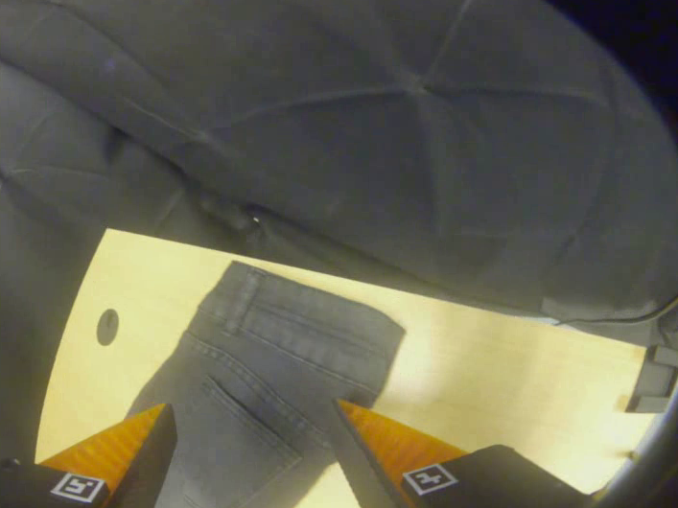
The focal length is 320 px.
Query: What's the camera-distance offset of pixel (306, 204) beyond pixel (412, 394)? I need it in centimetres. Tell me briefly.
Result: I'd say 40.9 cm.
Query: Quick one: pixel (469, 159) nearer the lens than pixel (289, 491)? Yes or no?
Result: No.
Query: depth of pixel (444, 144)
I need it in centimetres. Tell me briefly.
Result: The depth is 38.1 cm.
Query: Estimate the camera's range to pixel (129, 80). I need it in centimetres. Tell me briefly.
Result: About 31.7 cm.
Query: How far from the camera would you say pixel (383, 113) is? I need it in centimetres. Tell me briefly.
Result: 35.9 cm.
